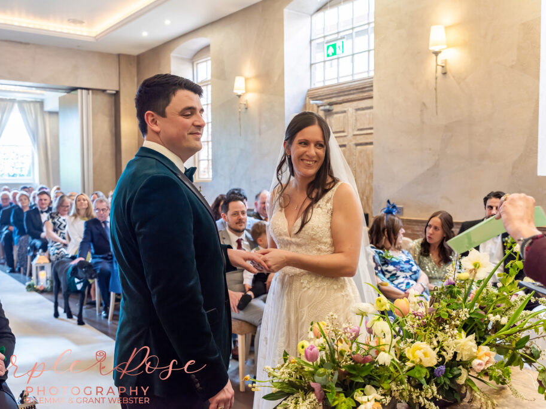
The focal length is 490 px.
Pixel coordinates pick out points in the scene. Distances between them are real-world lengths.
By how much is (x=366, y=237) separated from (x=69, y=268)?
413 centimetres

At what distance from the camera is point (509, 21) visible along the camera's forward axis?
492 cm

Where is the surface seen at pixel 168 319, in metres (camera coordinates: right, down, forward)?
(-0.29, 0.32, 1.36)

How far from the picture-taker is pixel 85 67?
36.0ft

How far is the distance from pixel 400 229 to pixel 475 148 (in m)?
1.88

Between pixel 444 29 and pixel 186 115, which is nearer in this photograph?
pixel 186 115

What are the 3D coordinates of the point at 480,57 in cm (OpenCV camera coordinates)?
(216, -154, 518)

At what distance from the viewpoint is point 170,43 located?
10249mm

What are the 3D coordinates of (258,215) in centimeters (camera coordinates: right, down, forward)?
(-19, 14, 626)

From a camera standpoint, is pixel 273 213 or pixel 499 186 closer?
pixel 273 213

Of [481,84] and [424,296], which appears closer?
[424,296]

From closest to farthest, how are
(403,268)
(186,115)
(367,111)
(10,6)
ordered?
(186,115) → (403,268) → (367,111) → (10,6)

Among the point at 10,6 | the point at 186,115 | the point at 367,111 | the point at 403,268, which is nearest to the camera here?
the point at 186,115

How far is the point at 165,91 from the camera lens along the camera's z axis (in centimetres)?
152

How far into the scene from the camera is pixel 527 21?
188 inches

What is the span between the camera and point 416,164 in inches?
229

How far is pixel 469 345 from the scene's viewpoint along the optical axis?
1.13 meters

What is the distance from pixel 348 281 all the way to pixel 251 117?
6353mm

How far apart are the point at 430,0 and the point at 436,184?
2.07 m

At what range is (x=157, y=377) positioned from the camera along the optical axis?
143cm

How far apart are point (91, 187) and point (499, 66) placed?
9027 mm

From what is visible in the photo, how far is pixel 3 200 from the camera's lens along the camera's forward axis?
9825 millimetres

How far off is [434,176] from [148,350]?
4.79 meters
